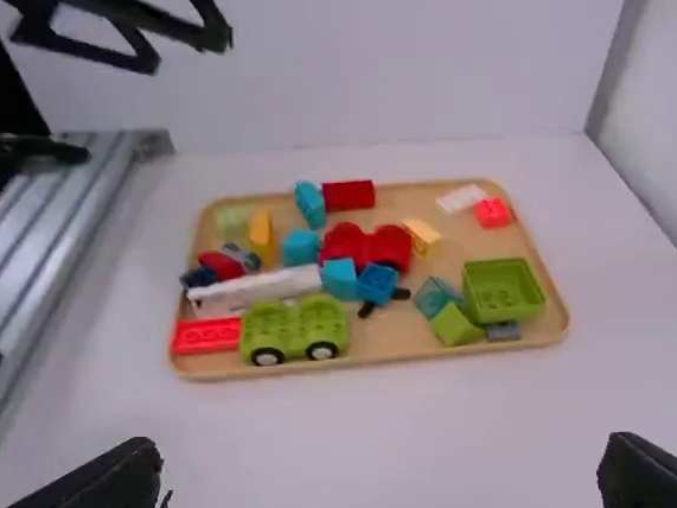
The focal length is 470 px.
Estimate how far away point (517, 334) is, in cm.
43.0
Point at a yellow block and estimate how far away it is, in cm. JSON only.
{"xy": [423, 234], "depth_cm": 49.8}
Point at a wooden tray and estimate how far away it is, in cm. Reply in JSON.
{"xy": [397, 332], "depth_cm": 44.5}
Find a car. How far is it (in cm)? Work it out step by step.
Position in the image: (308, 329)
Endpoints: (242, 335), (346, 324)
Size in the image = √((346 − 242)² + (335 − 324)²) = 105 px
Actual size ≈ 9.4 cm
Depth = focal length × actual size ÷ size in the image = 470 × 9.4 ÷ 105 = 42.1 cm
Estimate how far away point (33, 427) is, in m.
0.380
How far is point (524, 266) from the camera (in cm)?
44.4
